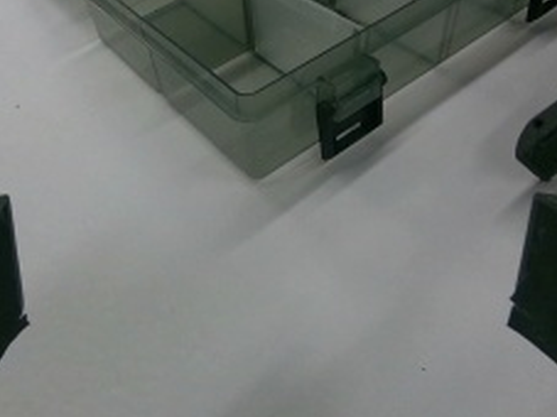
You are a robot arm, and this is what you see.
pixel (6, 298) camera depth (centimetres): 7.6
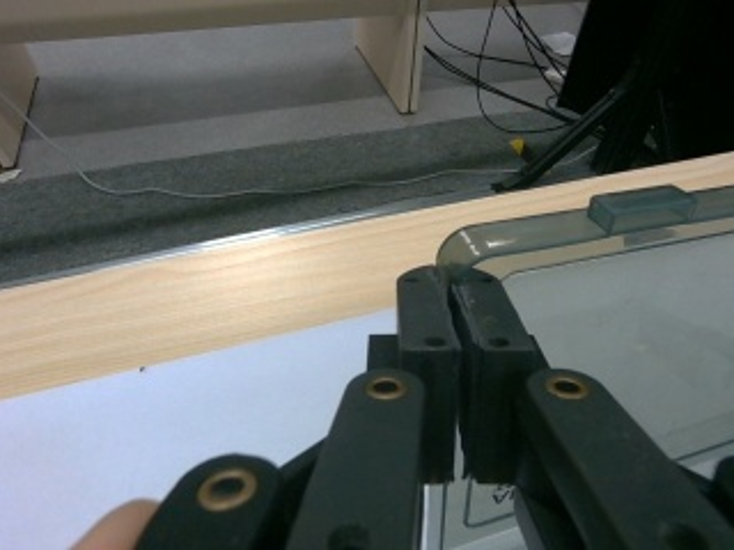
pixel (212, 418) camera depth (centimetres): 24.7
